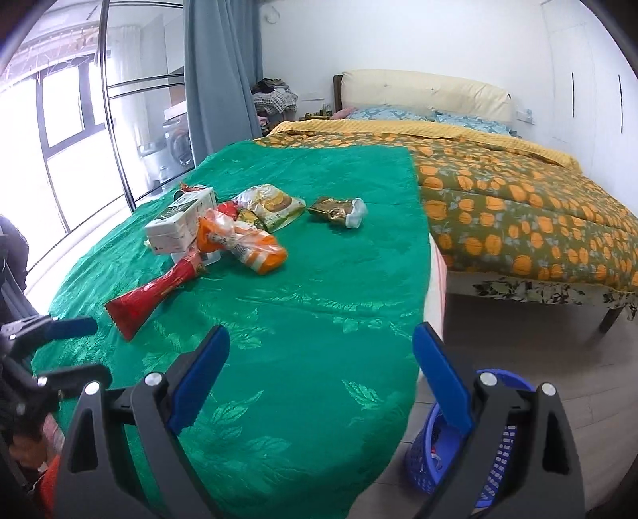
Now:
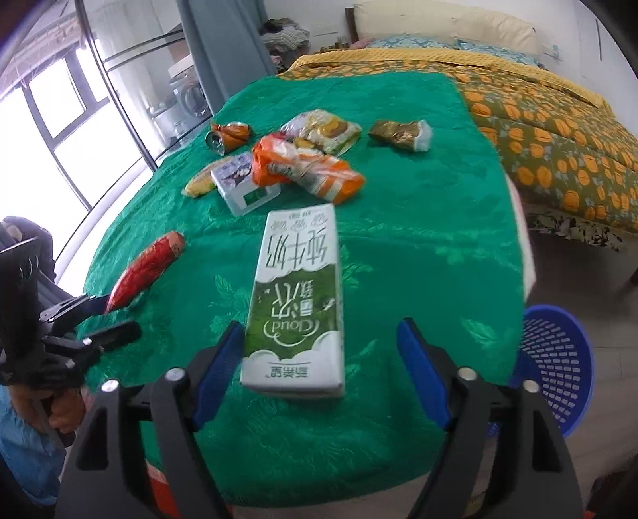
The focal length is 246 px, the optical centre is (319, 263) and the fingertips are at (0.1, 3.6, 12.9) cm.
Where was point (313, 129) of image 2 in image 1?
[259, 202]
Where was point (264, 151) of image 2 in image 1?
[206, 222]
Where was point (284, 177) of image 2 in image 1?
[221, 245]
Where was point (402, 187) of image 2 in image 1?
[323, 261]
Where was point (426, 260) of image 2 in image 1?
[322, 327]
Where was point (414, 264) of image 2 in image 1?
[310, 331]
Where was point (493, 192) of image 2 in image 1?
[408, 266]
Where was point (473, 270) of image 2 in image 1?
[365, 337]
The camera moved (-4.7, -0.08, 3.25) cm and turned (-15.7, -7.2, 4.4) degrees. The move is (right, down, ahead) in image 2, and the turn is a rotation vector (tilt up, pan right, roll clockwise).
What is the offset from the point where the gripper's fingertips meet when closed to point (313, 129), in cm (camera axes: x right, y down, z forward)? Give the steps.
Same point in image 1: (259, 202)
Lens distortion: too large to triangulate
Depth by eye: about 27.4 cm
Right of the camera: about -0.7 cm
Down from the camera: about -16.8 cm
Offset = (right, down, depth) - fingertips = (-0.7, -16.8, 27.4) - (0.1, 3.6, 12.9) = (-0.8, -20.4, 14.5) cm
Between the fingers? no
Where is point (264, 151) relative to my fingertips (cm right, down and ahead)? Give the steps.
Same point in image 1: (206, 222)
Lens distortion: too large to triangulate
Depth by eye: about 21.1 cm
Right of the camera: about -5.2 cm
Down from the camera: about -10.6 cm
Offset = (right, down, depth) - fingertips = (-5.2, -10.6, 21.1) - (0.1, 3.6, 12.9) = (-5.3, -14.2, 8.2) cm
Between the fingers? no
